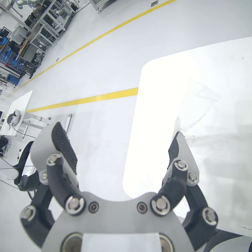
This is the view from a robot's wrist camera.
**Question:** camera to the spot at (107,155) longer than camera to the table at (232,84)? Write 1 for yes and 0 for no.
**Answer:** 1

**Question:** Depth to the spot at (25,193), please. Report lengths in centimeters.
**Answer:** Roughly 169 cm from the viewpoint.

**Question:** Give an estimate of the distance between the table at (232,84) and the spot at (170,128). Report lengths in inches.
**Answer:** Somewhere around 9 in.

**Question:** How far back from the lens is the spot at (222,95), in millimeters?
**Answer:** It's 355 mm away.

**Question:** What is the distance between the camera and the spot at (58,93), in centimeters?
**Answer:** Somewhere near 230 cm.

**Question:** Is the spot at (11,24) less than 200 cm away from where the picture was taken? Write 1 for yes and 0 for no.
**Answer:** 0

